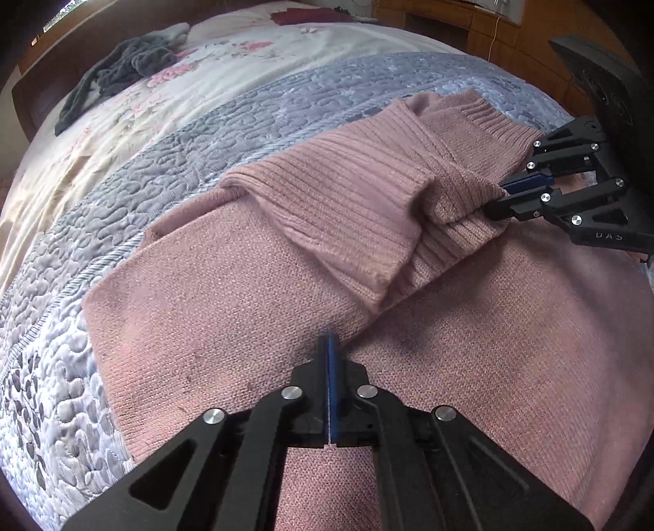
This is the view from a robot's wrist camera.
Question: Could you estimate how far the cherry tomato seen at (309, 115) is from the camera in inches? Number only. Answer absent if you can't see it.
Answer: absent

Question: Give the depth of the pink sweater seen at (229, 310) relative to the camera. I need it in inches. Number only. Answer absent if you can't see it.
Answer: 5.2

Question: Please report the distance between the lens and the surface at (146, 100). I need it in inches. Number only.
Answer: 13.5

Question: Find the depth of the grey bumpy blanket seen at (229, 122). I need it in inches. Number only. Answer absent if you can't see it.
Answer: 10.2

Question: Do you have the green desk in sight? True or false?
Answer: False

